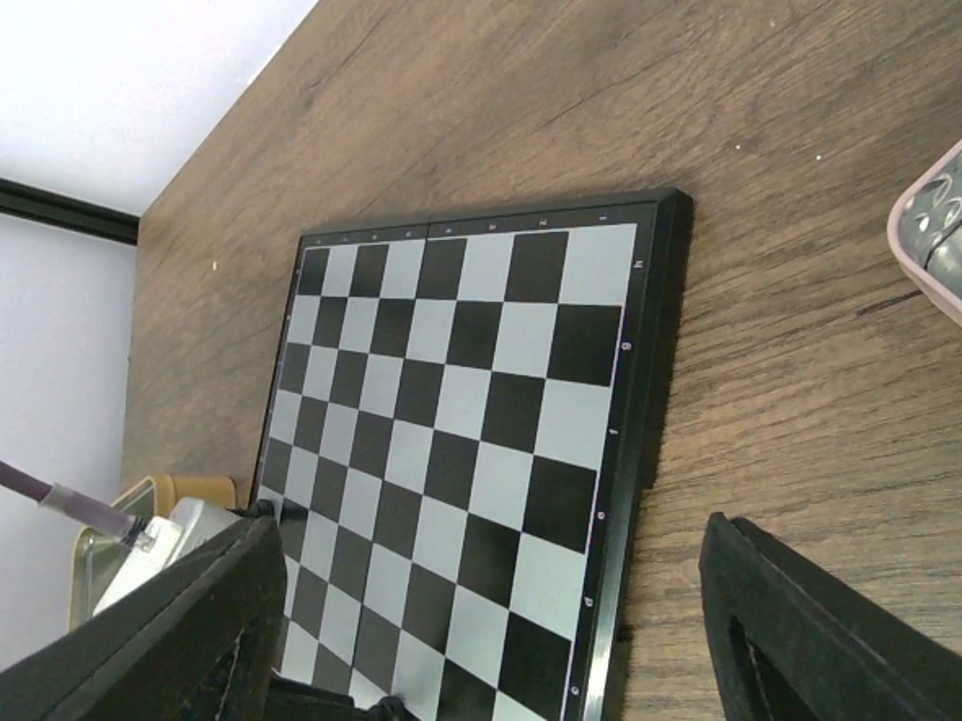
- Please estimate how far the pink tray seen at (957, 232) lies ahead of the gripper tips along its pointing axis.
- 108 millimetres
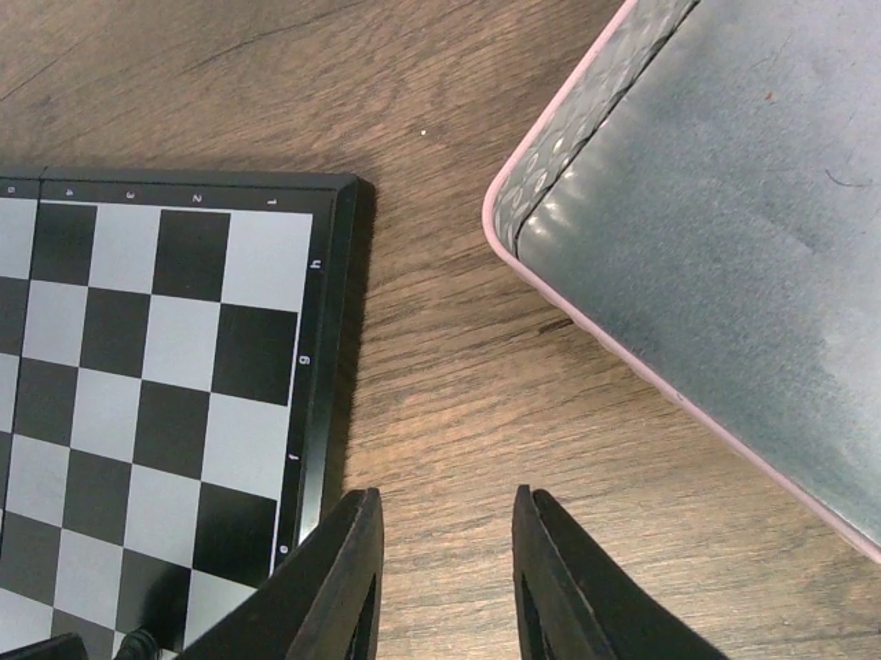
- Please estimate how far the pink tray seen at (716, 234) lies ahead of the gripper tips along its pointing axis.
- 79 millimetres
